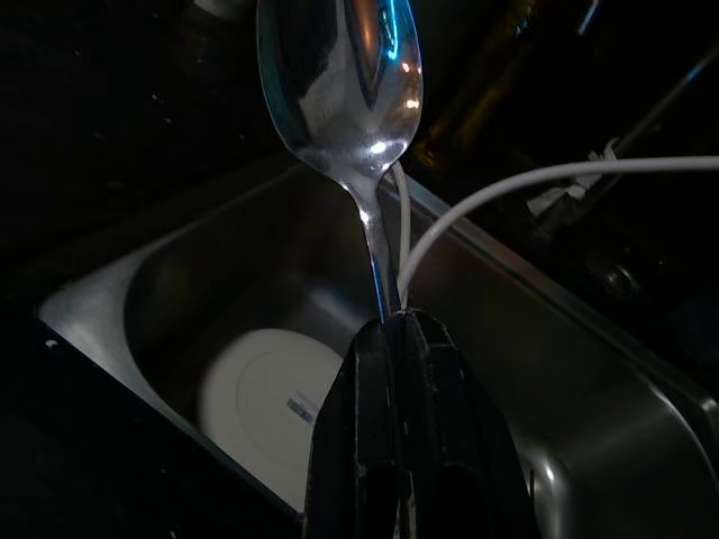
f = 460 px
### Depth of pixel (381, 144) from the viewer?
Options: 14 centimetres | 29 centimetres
14 centimetres

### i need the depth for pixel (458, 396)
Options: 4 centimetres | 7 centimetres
7 centimetres

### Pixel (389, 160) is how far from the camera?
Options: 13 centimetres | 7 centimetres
13 centimetres

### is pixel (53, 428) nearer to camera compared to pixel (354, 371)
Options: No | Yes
No

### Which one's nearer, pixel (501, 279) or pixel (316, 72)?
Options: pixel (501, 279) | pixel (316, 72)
pixel (316, 72)

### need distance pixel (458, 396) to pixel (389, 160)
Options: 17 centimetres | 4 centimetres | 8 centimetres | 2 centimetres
8 centimetres

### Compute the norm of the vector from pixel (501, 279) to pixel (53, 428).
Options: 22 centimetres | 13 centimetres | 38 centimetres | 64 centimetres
38 centimetres

